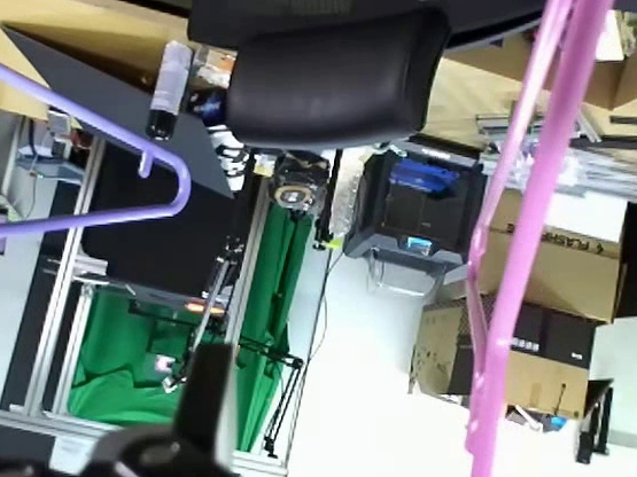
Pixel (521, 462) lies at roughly 445cm from the camera.
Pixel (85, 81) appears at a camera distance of 176cm.
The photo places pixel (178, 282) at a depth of 269cm.
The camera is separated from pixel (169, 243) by 270cm.
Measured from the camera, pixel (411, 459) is 429cm away.
